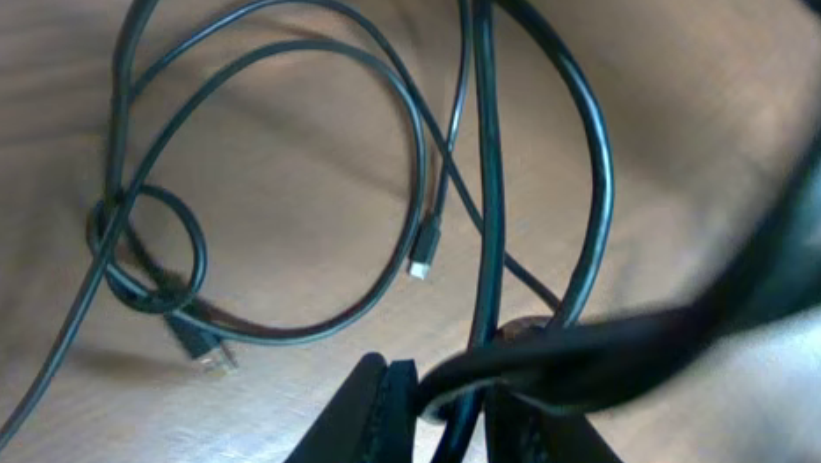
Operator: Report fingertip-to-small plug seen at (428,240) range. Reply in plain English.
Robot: Roughly 194 mm.
